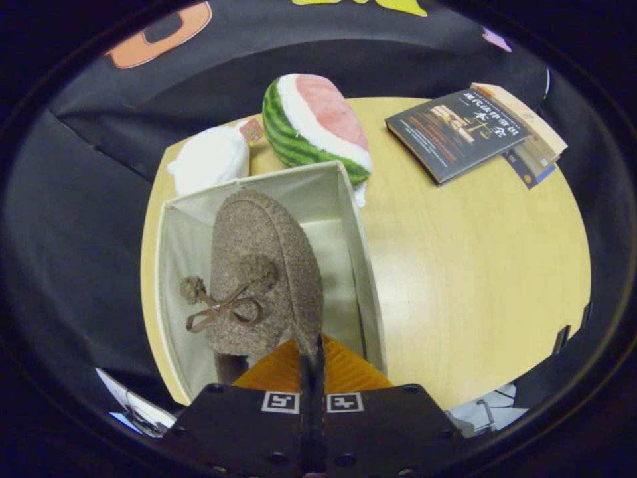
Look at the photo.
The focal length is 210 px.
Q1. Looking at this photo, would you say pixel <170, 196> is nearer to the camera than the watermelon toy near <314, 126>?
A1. no

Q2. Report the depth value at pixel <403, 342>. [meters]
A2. 0.26 meters

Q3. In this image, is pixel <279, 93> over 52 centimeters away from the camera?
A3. no

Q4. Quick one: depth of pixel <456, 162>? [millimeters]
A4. 278 millimeters

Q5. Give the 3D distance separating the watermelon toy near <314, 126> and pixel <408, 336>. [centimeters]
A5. 36 centimeters

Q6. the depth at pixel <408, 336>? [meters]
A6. 0.26 meters

